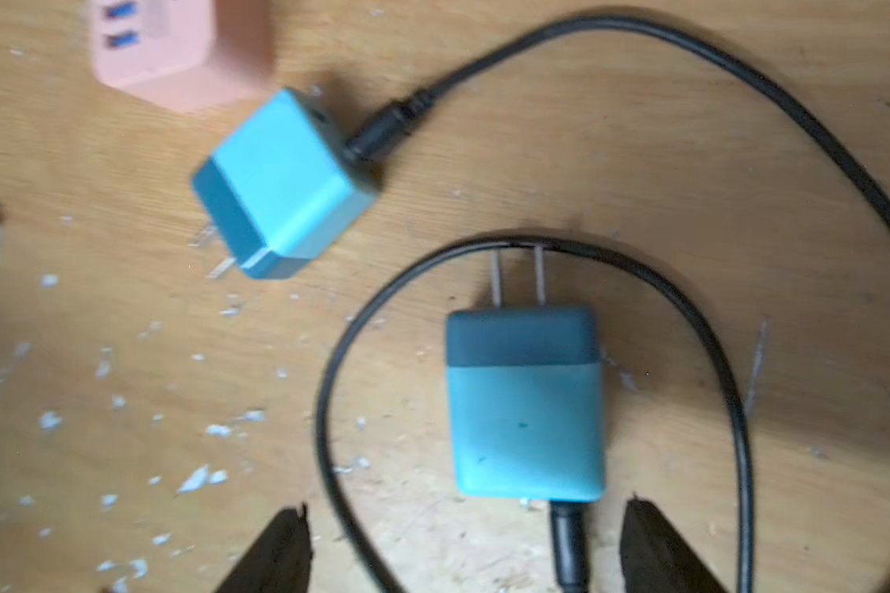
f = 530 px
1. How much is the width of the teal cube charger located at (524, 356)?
~3.8 cm
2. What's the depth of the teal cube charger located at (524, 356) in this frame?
~13.4 cm
